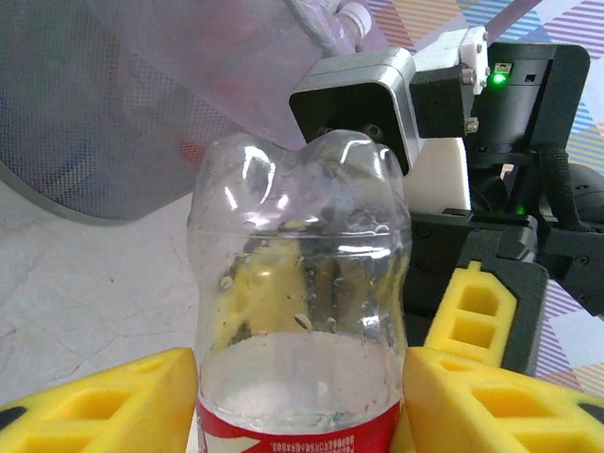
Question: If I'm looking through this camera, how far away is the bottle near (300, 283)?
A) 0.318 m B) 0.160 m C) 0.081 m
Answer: C

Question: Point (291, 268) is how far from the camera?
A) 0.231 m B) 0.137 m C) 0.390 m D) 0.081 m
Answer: D

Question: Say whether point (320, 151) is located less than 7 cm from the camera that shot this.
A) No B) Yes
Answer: A

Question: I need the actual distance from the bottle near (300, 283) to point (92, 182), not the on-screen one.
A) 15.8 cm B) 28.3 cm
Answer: B

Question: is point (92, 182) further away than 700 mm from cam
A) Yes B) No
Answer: B

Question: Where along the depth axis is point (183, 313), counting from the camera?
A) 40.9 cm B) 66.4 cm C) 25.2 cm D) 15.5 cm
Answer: A

